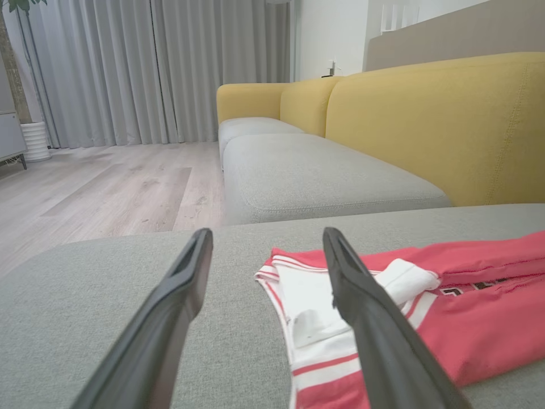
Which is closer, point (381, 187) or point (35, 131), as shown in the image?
point (381, 187)

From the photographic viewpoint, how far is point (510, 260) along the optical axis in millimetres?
274

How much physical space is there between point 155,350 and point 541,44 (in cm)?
121.4

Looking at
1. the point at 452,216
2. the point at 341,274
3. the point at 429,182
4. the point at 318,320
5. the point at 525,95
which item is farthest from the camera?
the point at 429,182

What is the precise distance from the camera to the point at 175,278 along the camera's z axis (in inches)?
3.04

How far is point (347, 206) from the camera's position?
0.649 metres

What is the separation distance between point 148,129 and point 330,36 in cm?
240.4

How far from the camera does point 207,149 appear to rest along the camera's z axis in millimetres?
3088

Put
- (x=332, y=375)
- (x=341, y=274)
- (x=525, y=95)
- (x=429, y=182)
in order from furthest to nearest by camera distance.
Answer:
(x=429, y=182) > (x=525, y=95) > (x=332, y=375) > (x=341, y=274)

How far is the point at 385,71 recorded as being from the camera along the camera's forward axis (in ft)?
3.867

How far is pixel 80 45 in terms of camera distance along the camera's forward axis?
3.043m

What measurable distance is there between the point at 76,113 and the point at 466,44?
383.3cm

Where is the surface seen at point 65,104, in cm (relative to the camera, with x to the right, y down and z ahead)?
(-245.5, -119.0, 320.2)

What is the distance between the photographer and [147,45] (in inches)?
125.15

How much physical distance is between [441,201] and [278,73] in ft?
10.905

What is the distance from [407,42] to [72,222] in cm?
190.6

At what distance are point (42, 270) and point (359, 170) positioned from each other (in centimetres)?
74.3

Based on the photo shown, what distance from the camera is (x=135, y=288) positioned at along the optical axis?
0.297 meters

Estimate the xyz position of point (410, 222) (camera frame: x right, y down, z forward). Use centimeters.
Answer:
(22.4, 2.9, 44.9)

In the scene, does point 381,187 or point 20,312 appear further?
point 381,187

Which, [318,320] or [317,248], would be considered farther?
[317,248]

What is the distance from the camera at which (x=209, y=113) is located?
3.566 meters

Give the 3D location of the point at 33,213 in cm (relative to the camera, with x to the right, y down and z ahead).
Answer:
(-131.2, 5.0, 145.6)
